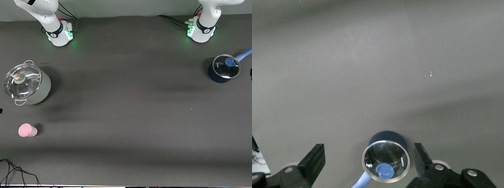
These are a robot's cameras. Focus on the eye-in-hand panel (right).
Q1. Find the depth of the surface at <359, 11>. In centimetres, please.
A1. ~51.1 centimeters

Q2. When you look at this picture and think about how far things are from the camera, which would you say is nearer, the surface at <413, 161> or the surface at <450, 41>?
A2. the surface at <450, 41>

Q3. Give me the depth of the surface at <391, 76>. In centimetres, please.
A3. ~55.0 centimeters

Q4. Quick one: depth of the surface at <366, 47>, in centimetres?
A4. ~53.6 centimeters

